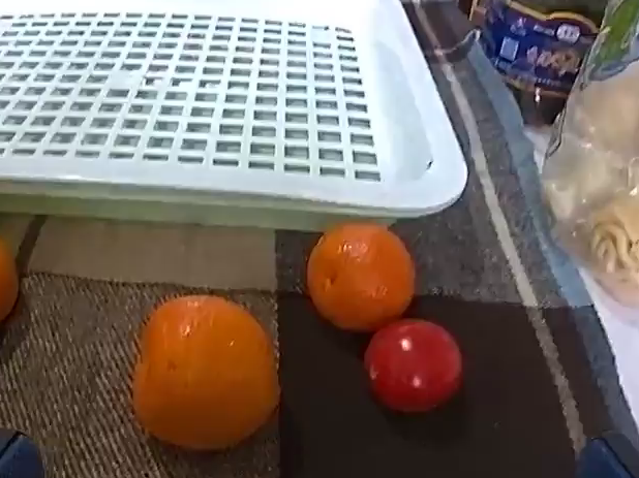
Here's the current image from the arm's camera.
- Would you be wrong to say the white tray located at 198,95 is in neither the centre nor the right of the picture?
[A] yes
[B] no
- B
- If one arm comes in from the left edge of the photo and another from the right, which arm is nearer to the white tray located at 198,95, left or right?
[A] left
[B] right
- A
